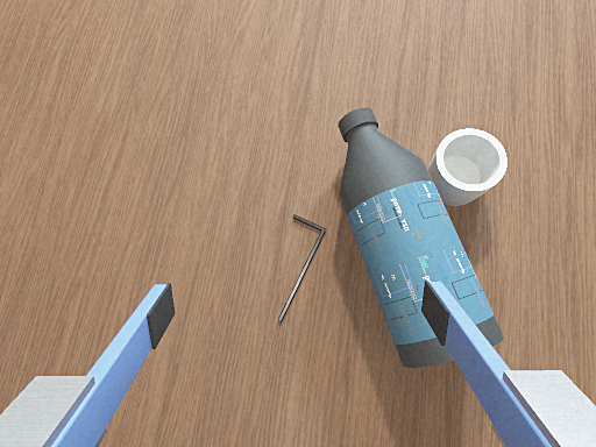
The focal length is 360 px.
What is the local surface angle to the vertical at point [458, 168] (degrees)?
90 deg
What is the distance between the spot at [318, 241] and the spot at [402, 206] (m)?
0.09 m
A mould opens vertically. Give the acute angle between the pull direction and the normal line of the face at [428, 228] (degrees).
15 deg
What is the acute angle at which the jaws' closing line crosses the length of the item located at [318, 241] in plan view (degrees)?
63 deg
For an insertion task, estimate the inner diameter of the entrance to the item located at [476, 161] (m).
0.04 m
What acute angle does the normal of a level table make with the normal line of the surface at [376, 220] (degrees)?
36 deg
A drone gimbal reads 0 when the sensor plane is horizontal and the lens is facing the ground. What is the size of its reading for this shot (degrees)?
15 deg
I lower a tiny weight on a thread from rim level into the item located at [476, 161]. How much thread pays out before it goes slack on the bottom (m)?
0.03 m
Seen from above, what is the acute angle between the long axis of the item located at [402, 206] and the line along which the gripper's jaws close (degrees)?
73 deg
